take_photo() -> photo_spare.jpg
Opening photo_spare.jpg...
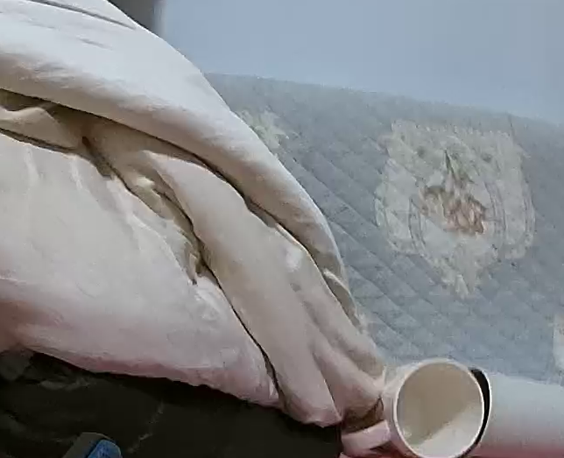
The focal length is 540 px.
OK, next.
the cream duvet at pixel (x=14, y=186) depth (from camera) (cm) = 24.8
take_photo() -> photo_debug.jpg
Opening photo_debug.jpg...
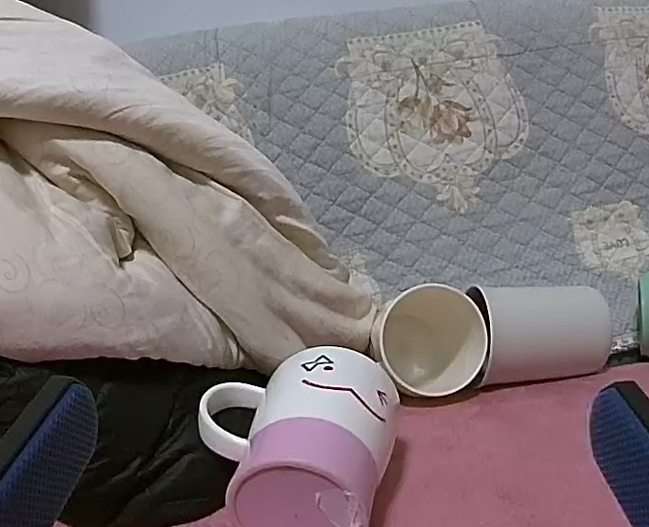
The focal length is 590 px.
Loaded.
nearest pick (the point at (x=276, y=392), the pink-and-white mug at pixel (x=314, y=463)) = pink-and-white mug at pixel (x=314, y=463)
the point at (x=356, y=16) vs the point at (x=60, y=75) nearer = point at (x=60, y=75)
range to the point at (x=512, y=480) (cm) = 30.1
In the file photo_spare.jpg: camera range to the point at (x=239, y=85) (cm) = 63.1
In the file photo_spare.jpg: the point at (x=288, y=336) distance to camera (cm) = 33.9
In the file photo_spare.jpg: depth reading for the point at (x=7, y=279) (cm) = 23.0
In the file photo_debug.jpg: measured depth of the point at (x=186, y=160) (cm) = 36.7
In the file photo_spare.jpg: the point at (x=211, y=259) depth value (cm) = 33.9
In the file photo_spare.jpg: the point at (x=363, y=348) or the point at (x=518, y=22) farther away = point at (x=518, y=22)
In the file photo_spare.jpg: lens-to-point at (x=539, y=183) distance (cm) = 59.2
